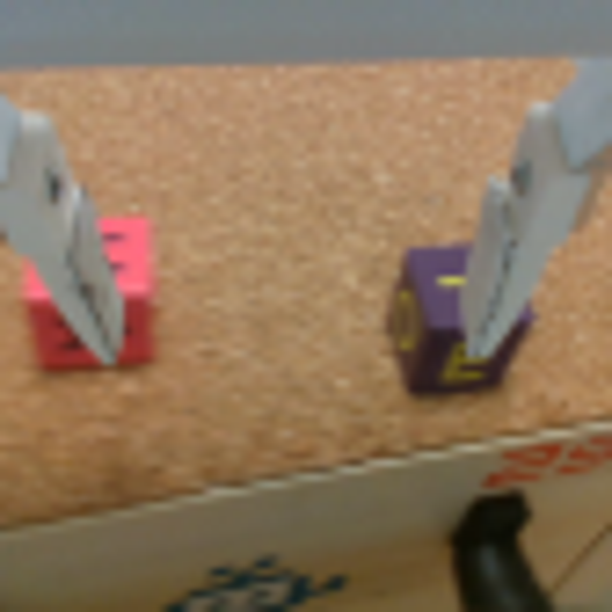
Input: Find the distance between the purple block at (455, 324) and the small red-pink block at (134, 316).
Output: 9.8 centimeters.
Input: In this photo, does point (528, 491) lie less than 44 centimeters from the point the shot was taken from? Yes or no?
Output: Yes.
Input: Tell me the distance from the camera to the purple block at (455, 324).
Output: 23.3 centimeters.
Input: How far is the small red-pink block at (134, 316) from me, looking through this camera?
Output: 23.5 centimeters.
Input: What's the z-distance of point (171, 411) from the camera?
Output: 24.3 centimeters.
Input: Is point (69, 142) nearer to the point the photo was taken from than point (69, 375)? Yes or no?
Output: No.
